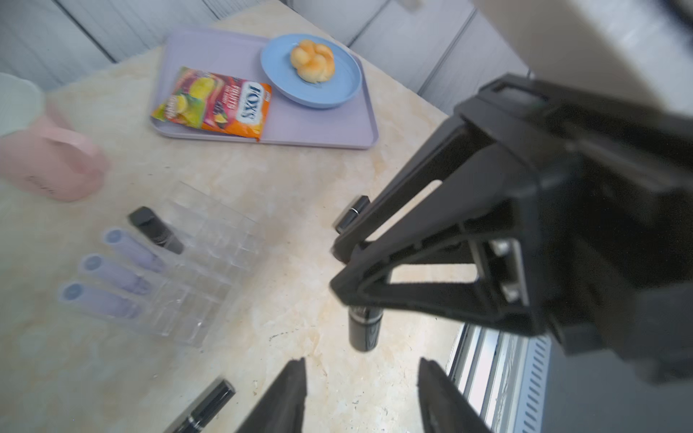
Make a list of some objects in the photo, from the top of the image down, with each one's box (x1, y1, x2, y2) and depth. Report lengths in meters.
- purple tray: [149, 29, 379, 149]; 0.477 m
- blue plate: [261, 34, 362, 109]; 0.498 m
- bread roll: [290, 39, 335, 83]; 0.463 m
- colorful candy bag: [151, 67, 271, 141]; 0.365 m

